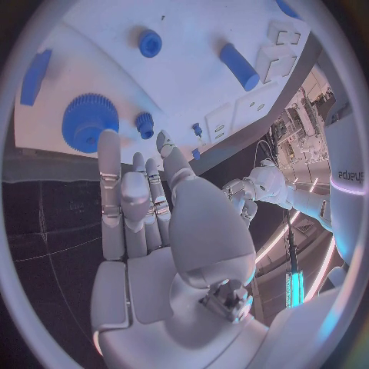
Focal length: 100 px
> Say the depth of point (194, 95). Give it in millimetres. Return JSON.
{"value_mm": 105}
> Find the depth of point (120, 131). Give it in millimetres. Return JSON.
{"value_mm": 113}
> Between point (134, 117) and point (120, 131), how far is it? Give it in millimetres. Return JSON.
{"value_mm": 25}
